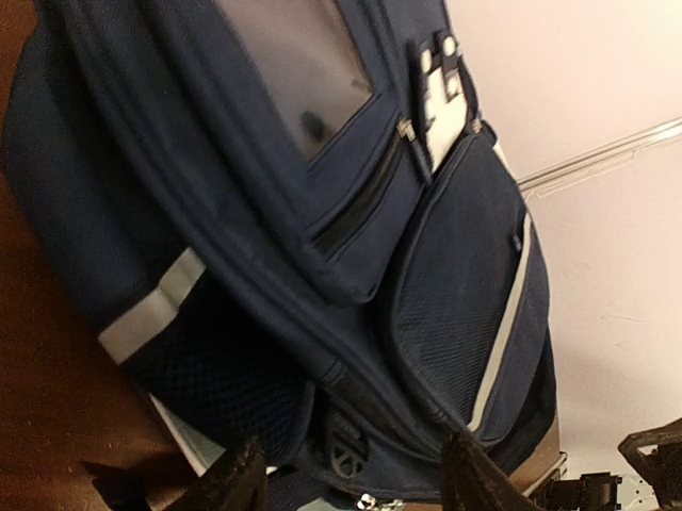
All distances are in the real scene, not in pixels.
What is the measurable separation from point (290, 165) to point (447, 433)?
0.528 ft

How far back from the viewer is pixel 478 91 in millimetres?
632

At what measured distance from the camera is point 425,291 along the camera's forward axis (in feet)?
0.594

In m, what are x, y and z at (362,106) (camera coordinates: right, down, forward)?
(0.006, -0.076, 0.160)

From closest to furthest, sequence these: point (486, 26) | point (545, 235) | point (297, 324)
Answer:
point (297, 324), point (486, 26), point (545, 235)

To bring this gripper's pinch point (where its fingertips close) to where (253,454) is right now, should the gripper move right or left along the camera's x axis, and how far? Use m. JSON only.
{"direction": "left", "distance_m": 0.025}

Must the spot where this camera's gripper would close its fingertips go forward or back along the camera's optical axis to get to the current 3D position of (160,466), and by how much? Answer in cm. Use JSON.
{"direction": "back", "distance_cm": 2.5}

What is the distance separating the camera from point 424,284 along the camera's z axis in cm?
18.1

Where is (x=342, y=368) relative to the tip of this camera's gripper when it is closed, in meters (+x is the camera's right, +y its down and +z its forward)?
(-0.004, -0.011, 0.048)

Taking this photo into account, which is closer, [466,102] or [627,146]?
[466,102]

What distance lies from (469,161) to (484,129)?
0.079 m

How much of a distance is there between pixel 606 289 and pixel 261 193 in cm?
89.7

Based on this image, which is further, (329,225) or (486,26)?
(486,26)

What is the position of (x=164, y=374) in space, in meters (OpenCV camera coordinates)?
(-0.060, 0.035, 0.101)

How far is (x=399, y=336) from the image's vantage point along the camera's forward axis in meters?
0.161

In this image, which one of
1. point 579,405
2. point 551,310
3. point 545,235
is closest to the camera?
point 579,405

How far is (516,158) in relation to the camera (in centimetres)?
82.6

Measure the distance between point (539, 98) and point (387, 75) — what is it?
2.146ft

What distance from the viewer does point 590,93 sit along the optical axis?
23.66 inches

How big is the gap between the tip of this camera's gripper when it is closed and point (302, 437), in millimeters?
39

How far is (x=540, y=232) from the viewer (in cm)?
88.6

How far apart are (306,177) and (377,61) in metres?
0.092

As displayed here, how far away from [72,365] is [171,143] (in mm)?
119

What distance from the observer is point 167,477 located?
7.0 cm

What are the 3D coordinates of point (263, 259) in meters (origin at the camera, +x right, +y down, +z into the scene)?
(-0.028, -0.002, 0.115)

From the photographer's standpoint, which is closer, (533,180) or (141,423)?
(141,423)

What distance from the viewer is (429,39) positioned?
8.66 inches
